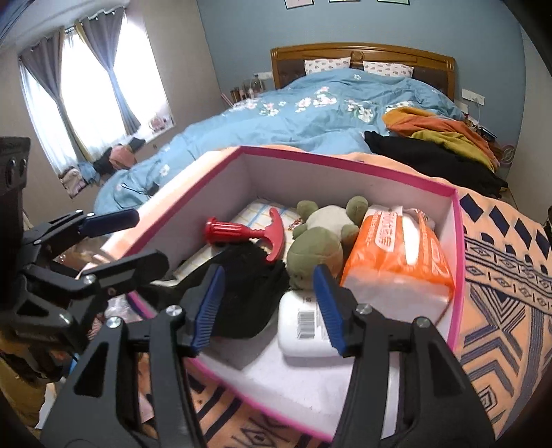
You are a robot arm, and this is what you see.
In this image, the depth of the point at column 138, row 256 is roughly 3.8 in.
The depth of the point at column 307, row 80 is 55.3 in.
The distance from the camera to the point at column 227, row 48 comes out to 76.7 in.
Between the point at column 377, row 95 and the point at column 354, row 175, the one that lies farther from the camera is the point at column 377, row 95.
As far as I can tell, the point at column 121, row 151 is 67.2 in from the camera.
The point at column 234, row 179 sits 12.0 in from the camera.
